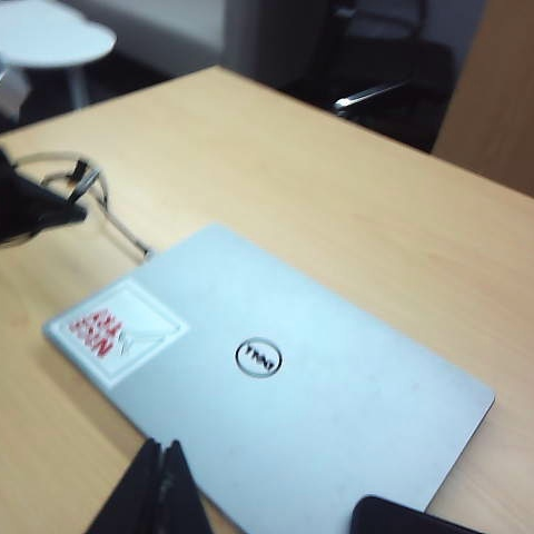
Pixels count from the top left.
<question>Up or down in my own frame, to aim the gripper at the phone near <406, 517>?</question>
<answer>down</answer>
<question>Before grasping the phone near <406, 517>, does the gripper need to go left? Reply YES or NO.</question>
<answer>NO.</answer>
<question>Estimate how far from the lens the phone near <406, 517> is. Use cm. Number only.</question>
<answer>32.8</answer>
